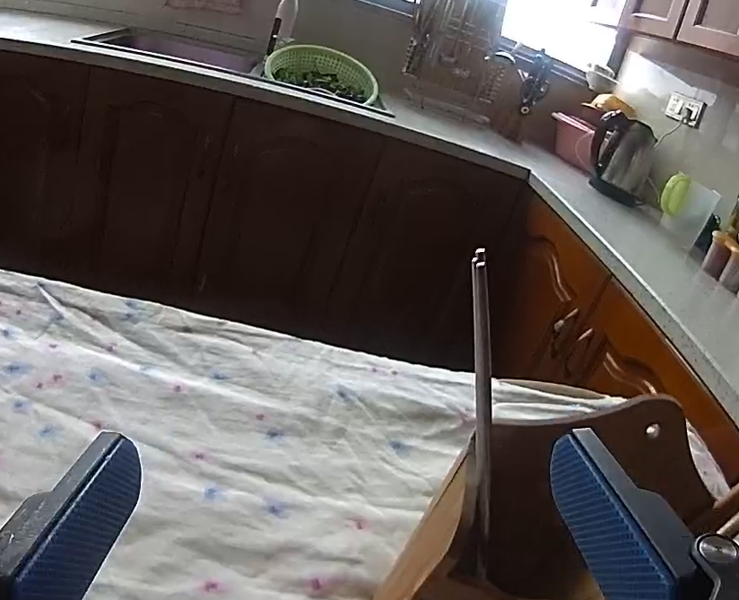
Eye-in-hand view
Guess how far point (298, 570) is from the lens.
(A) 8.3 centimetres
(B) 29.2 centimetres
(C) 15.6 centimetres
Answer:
(B) 29.2 centimetres
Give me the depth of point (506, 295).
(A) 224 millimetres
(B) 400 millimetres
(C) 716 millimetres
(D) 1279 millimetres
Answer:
(D) 1279 millimetres
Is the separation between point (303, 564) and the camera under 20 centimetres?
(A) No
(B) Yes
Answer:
(A) No
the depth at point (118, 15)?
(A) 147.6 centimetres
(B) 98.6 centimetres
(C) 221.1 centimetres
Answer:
(A) 147.6 centimetres
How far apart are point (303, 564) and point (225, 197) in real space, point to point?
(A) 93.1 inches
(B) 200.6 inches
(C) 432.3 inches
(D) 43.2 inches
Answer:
(D) 43.2 inches
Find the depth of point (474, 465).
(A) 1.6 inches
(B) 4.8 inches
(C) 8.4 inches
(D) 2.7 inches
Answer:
(C) 8.4 inches
